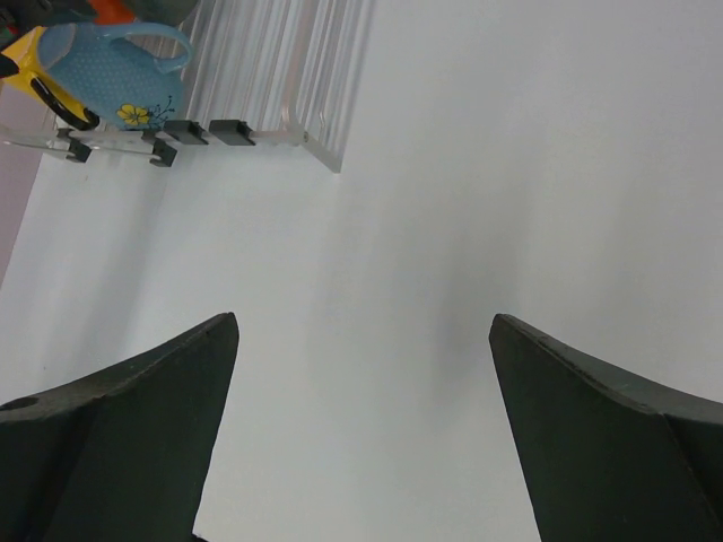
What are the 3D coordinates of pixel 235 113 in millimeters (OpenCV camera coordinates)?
(-141, -173, 475)

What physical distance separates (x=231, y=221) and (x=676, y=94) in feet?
1.298

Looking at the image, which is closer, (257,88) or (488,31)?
(488,31)

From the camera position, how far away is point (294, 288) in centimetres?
40.9

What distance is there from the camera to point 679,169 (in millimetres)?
306

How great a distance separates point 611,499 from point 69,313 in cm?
59.6

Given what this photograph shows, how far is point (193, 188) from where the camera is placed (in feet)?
1.585

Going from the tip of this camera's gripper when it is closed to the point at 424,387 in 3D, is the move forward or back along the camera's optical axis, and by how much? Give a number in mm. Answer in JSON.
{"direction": "forward", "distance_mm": 196}

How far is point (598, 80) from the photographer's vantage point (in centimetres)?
33.9

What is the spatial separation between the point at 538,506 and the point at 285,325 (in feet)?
1.038

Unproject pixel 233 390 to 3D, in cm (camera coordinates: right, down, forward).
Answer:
(-12.5, 10.9, 41.3)

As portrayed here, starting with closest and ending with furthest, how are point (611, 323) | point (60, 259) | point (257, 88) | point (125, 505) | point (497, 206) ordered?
point (125, 505), point (611, 323), point (497, 206), point (257, 88), point (60, 259)

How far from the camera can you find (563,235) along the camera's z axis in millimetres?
327

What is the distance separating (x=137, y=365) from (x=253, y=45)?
1.563ft

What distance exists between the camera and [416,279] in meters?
0.365

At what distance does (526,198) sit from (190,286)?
336 mm

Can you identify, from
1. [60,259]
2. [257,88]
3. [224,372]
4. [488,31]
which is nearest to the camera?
[224,372]

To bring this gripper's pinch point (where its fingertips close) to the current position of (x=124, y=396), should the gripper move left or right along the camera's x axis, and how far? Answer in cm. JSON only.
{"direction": "left", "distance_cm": 4.4}

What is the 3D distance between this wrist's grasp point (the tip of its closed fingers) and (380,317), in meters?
0.222

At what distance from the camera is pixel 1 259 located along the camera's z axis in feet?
1.936

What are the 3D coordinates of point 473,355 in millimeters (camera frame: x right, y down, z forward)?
(82, 62, 336)

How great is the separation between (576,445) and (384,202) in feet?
1.038

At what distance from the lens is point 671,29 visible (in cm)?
32.5

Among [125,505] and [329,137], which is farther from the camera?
[329,137]

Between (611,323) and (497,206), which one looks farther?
(497,206)

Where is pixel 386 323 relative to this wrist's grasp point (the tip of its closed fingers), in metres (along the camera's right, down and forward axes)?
(0.018, 0.024, 0.218)

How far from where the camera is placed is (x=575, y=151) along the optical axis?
0.335 m
